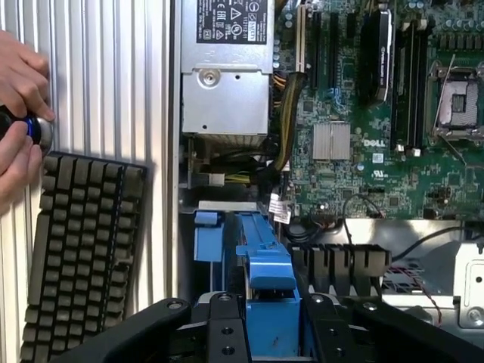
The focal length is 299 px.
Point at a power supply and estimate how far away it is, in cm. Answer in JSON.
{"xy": [226, 84], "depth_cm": 21.5}
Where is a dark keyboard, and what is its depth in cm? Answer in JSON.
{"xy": [77, 257], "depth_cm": 36.2}
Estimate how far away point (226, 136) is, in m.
0.230
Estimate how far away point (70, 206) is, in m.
0.360
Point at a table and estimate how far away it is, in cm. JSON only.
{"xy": [106, 77], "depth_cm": 38.3}
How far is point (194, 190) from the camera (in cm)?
26.5
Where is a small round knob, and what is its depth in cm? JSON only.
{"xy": [37, 129], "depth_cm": 36.4}
